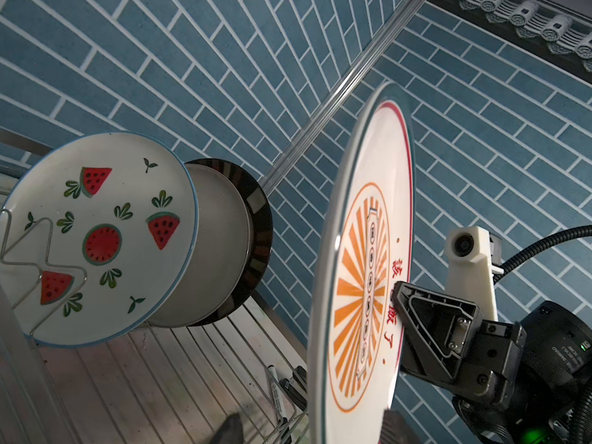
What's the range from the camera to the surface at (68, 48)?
43.9 cm
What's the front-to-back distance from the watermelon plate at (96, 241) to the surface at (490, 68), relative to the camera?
40.5 cm
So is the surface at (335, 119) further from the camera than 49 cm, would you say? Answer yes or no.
Yes
